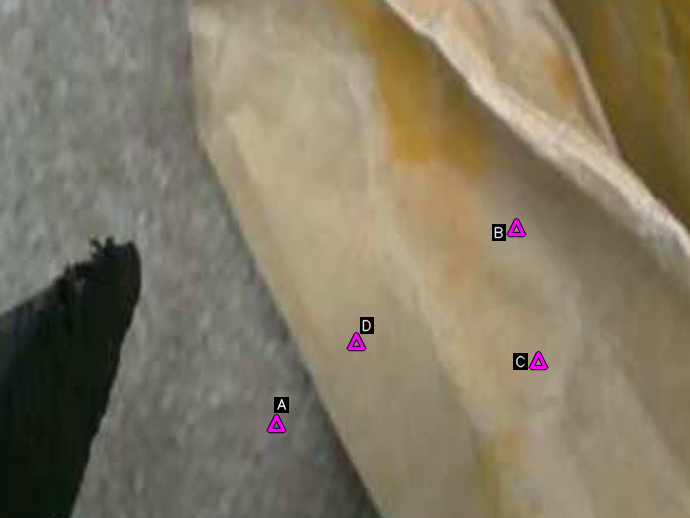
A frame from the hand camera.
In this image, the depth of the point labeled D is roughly 13.8 cm.
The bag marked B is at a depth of 12.5 cm.
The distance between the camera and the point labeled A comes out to 14.5 cm.
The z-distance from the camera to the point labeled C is 12.4 cm.
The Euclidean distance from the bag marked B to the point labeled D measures 3.2 cm.
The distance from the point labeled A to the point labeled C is 5.1 cm.
